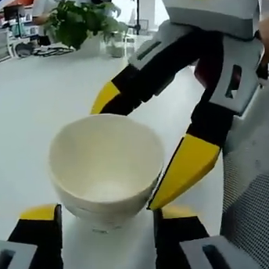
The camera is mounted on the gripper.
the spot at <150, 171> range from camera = 11.1 centimeters
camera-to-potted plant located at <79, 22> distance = 53.8 centimeters
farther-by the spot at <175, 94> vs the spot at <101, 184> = 32.2 centimeters
